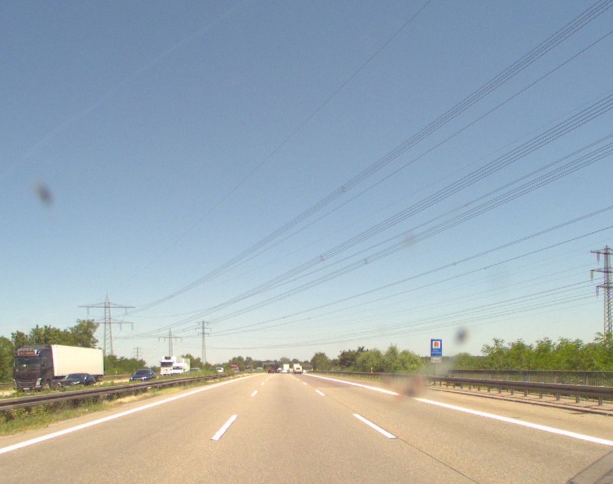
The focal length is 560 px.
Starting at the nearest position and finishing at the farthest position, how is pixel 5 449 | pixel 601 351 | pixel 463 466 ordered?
pixel 463 466 < pixel 5 449 < pixel 601 351

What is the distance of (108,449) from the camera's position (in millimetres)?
9695

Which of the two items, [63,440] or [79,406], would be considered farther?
[79,406]

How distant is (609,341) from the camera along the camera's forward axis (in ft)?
85.5

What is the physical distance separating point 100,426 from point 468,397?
16.3 m

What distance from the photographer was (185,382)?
1709 inches

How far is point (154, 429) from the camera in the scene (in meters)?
13.0

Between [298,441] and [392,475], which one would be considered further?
[298,441]

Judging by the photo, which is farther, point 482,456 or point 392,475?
point 482,456

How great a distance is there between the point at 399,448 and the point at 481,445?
5.08 feet

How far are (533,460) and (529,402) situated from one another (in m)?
12.9

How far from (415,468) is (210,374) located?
5263 centimetres

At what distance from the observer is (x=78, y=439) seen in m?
11.4

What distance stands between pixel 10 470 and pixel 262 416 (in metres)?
9.51

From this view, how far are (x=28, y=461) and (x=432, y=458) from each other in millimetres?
6630

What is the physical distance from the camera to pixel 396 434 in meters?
11.7

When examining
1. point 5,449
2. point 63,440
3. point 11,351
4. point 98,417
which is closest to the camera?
point 5,449

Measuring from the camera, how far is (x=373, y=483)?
22.0 ft

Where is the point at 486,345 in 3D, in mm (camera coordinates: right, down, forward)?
(13071, 7490, 41389)

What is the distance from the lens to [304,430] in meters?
12.6

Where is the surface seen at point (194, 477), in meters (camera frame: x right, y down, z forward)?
(-1.52, 3.14, 7.15)

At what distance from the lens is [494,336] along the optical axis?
40.0 meters

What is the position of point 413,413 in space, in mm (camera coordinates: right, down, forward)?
(3300, 5197, 16929)
